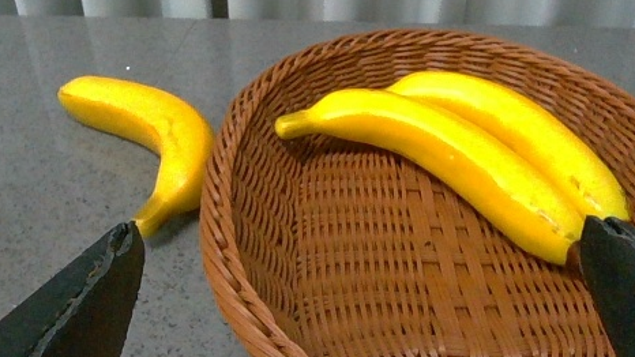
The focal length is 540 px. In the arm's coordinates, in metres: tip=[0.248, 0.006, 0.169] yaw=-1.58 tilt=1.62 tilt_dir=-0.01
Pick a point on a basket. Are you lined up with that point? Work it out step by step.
Basket: at (393, 315)
Spot straight below the gripper: below the picture
Gap right in the picture ≈ 0.033 m
Gap up in the picture ≈ 0.109 m
Picture right, in the arm's axes = (cos(yaw), sin(yaw)) = (cos(-1.58), sin(-1.58)) = (-0.009, -1.000)
Picture up, in the arm's axes = (-sin(yaw), cos(yaw)) = (1.000, -0.009)
Move = gap right · picture right + gap up · picture up = 0.033 · (-0.009, -1.000) + 0.109 · (1.000, -0.009) = (0.109, -0.034) m
New position = tip + move = (0.248, 0.006) + (0.109, -0.034) = (0.357, -0.028) m
Distance to move = √(0.109² + (-0.034)²) = 0.114 m
Lined up (within 0.02 m)? 0.114 ≥ 0.02, so no
